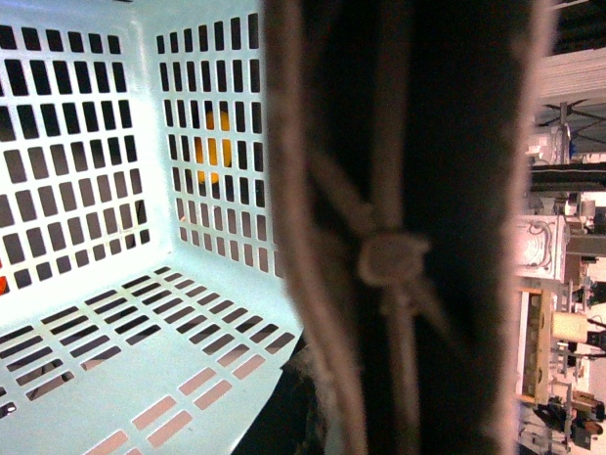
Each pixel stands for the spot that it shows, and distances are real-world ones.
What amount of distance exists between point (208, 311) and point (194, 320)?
0.013 m

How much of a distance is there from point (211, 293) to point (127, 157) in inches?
5.01

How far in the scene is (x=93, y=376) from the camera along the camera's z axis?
0.759 feet

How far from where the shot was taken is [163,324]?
0.277 m

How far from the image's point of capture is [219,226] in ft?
1.021

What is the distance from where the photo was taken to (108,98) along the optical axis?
0.286m

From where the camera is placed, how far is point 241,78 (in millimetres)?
250

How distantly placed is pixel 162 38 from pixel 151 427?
25.3 cm

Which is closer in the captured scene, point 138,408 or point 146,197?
point 138,408

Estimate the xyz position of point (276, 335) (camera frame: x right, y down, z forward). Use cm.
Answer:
(-1.8, 7.3, 26.6)

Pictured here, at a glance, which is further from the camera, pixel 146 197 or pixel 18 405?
pixel 146 197

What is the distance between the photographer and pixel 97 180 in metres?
0.305

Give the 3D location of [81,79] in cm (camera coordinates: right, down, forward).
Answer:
(-15.4, -10.3, 27.1)

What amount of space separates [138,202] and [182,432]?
19.7 cm

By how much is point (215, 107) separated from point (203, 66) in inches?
1.10

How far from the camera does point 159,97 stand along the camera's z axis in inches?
11.59

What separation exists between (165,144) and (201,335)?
15.1 centimetres

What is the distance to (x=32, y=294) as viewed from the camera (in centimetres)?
27.7

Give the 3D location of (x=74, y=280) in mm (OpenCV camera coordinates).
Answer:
(-175, 40, 297)

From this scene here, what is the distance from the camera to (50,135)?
0.264 m
